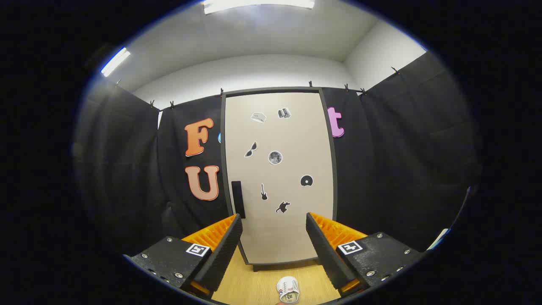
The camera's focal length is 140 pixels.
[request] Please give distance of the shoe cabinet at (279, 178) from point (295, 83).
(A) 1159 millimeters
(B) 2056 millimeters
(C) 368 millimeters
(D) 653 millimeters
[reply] (A) 1159 millimeters
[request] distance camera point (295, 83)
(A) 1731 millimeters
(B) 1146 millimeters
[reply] (B) 1146 millimeters
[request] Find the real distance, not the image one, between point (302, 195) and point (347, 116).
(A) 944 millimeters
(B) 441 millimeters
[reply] (A) 944 millimeters
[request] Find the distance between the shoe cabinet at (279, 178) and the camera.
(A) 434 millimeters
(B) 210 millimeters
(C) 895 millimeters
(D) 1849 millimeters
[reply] (A) 434 millimeters
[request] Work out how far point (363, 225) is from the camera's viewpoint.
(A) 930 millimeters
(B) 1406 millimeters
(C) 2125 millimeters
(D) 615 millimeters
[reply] (A) 930 millimeters
